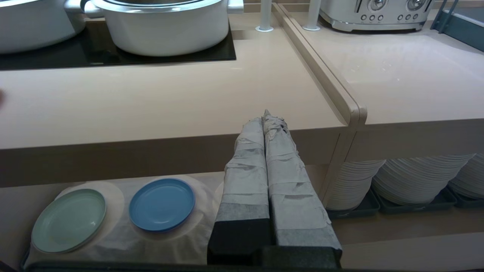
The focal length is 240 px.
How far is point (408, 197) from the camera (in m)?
0.77
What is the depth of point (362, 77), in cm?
51.0
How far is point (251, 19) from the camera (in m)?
0.80
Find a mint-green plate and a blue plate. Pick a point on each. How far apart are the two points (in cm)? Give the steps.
Mint-green plate: at (69, 220), depth ≈ 70.4 cm
Blue plate: at (162, 204), depth ≈ 73.7 cm
Difference in the image plane ≈ 26.5 cm
Depth difference = 73.7 - 70.4 = 3.3 cm
Total distance = sqrt(difference in the image plane^2 + depth difference^2) = sqrt(26.5^2 + 3.3^2) = 26.7 cm
